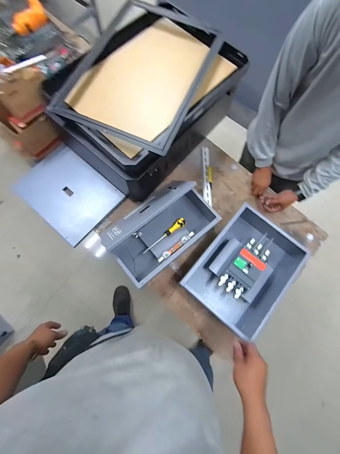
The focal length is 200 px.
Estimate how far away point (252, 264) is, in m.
0.71
